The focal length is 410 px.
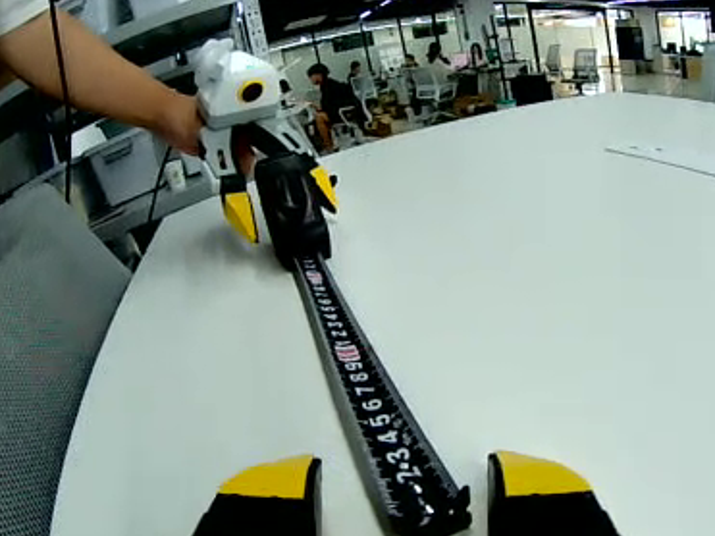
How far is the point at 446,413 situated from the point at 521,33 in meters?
6.32

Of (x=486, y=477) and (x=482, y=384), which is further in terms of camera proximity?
(x=482, y=384)

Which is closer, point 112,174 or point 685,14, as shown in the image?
point 112,174

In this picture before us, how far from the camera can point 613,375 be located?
0.14 meters

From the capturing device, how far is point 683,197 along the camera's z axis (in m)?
0.26

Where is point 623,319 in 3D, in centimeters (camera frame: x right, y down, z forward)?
(13.0, 2.6, 16.9)

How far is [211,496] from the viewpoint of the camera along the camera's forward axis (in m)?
0.14

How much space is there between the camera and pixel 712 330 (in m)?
0.14

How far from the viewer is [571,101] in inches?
32.35

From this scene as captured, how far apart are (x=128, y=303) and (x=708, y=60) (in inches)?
50.84

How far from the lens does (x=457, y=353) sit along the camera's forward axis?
0.19 m

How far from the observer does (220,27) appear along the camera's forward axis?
1307mm

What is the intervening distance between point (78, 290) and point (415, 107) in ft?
17.87

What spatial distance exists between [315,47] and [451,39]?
6.560 feet

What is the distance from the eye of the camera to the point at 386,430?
140 mm

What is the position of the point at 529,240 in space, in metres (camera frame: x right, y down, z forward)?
(0.119, -0.020, 0.268)

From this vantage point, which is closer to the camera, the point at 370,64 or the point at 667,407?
the point at 667,407

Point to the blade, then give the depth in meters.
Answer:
(374, 415), 0.149 meters
